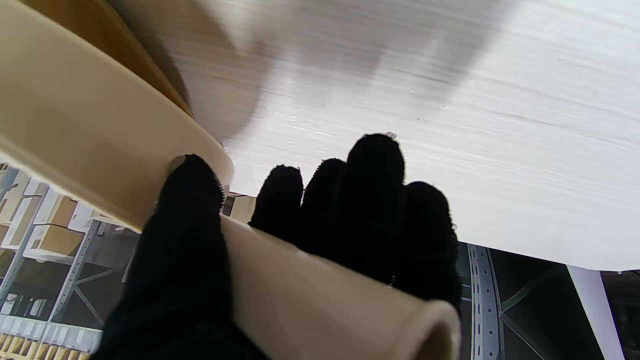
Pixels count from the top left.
The picture puts point [459, 125] at a depth of 17.2 cm.
Weighing point [473, 124] against point [335, 144] for camera distance, the nearer is point [473, 124].
A string stretched from point [395, 85] to point [473, 124] would measure 5.9 cm.
The z-distance from the camera to point [531, 89] is 13.7 cm.
Point [524, 145] is at a depth of 17.6 cm.
The camera sees point [551, 204] at a depth of 23.8 cm.
In the real scene, point [551, 204] and point [524, 145] are separated by 10.5 cm, point to point.
In this image, the depth of point [395, 85] is roughly 15.3 cm.
